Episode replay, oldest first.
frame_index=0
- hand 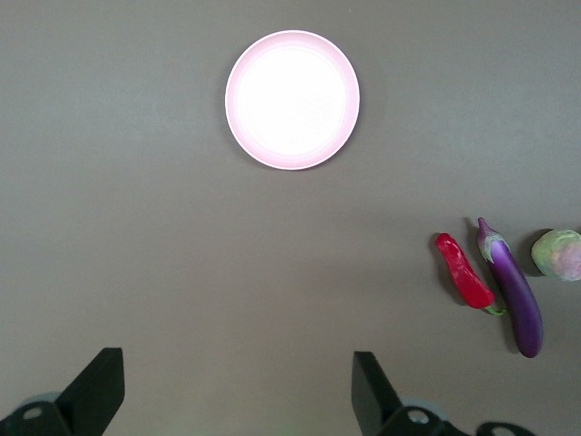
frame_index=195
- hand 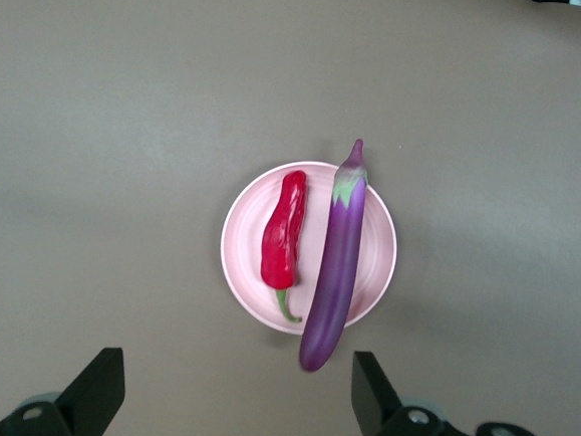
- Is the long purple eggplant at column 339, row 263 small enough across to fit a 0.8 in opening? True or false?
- false
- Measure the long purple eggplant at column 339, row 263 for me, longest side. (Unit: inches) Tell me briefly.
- 9.9 in.
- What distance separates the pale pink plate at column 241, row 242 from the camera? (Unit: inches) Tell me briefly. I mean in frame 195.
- The camera is 18.1 in from the pale pink plate at column 241, row 242.
